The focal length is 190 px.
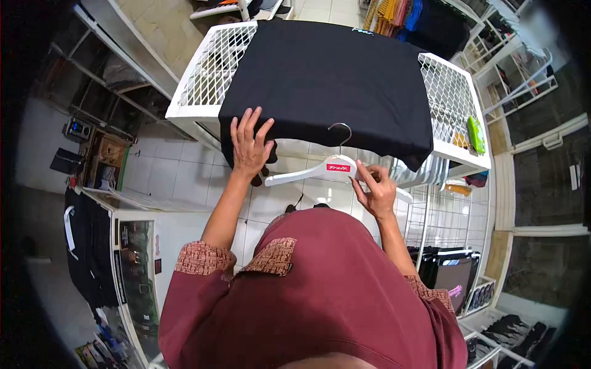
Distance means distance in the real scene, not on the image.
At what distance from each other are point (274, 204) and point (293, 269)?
4.207 ft

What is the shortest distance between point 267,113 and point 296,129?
0.075 meters

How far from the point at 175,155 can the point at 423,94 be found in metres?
1.878

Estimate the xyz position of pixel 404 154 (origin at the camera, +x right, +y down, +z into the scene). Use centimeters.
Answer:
(23.5, -6.9, 40.8)

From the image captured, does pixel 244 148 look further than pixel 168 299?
Yes

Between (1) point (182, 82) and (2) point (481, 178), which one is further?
(2) point (481, 178)

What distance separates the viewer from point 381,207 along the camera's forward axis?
40.9 centimetres

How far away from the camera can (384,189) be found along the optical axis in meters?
0.390

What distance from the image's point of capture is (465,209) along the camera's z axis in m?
2.049

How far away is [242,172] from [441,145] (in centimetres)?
50.6

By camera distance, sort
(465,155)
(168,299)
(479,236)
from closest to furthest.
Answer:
(168,299), (465,155), (479,236)

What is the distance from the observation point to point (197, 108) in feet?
1.321

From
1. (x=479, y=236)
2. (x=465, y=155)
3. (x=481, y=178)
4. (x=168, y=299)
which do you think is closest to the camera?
(x=168, y=299)

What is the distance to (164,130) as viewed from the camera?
1461mm

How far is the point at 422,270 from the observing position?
0.700m

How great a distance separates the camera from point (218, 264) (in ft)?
1.053

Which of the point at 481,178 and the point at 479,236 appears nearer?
the point at 481,178

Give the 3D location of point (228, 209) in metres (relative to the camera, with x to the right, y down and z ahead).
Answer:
(-0.178, 0.059, 0.405)

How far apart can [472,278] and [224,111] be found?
58.93 inches

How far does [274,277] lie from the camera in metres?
0.225

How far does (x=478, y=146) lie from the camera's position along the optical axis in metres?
0.349

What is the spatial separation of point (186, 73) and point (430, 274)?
3.881ft

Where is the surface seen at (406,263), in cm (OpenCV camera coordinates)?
(24.5, 19.8, 38.9)
